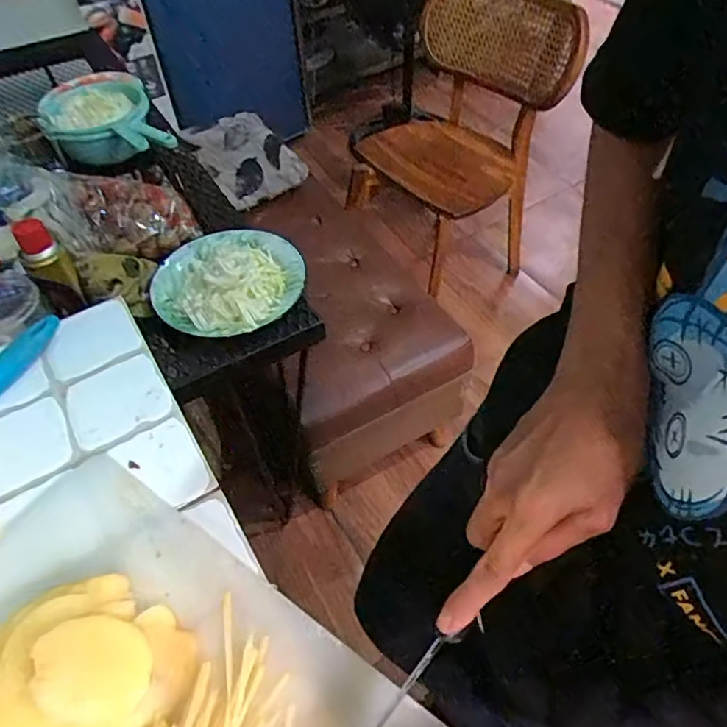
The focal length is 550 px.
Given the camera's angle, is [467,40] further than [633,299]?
Yes

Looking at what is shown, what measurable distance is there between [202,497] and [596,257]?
0.325 m

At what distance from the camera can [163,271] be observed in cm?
76.5

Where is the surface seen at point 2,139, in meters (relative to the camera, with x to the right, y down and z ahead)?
(-0.501, -0.311, 0.770)

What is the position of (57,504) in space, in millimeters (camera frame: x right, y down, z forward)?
(-226, 104, 409)

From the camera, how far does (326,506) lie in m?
1.384

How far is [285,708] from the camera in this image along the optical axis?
0.325 m

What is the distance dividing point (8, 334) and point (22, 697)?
42.5 centimetres

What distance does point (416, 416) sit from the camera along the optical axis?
1232mm

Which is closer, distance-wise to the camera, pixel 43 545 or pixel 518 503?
pixel 518 503

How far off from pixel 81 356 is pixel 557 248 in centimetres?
189.6

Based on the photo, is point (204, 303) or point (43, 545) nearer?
point (43, 545)

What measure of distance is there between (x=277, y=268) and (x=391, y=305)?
19.30 inches

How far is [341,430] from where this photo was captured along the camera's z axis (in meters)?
1.121

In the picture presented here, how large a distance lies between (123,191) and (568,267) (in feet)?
5.424

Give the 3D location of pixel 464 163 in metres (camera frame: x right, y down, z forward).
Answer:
(0.270, -0.533, 1.479)

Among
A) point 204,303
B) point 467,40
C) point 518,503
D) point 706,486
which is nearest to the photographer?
point 706,486

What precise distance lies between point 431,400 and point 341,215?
0.743m

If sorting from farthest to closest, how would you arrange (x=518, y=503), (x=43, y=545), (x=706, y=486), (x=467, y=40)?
(x=467, y=40)
(x=43, y=545)
(x=518, y=503)
(x=706, y=486)

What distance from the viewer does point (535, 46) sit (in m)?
1.387

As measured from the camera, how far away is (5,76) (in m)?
0.989

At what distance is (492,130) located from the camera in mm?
2171

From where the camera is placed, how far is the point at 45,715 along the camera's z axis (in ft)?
0.976
